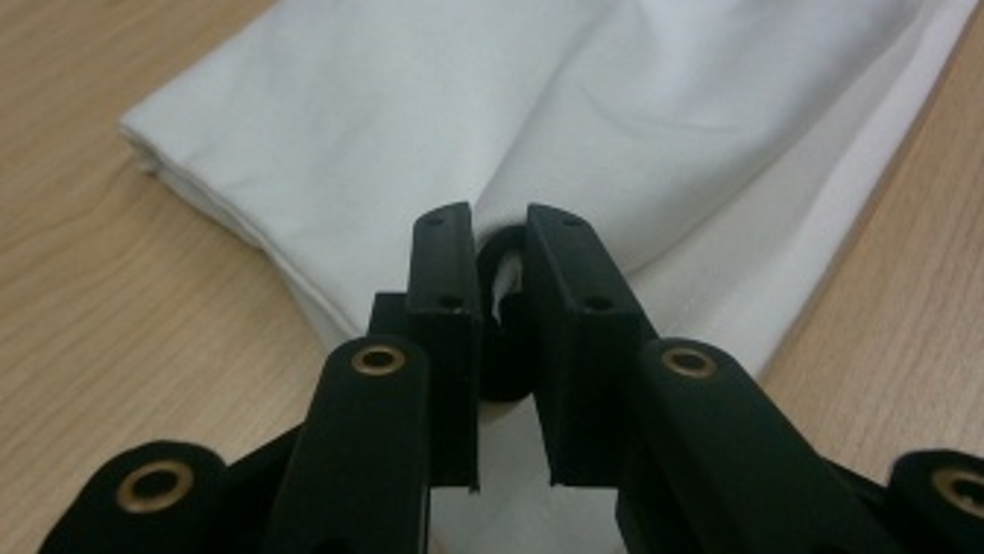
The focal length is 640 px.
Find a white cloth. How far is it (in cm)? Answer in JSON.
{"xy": [622, 36], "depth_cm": 18.0}
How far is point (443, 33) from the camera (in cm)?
19.9
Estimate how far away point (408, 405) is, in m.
0.063
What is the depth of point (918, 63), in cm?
17.2
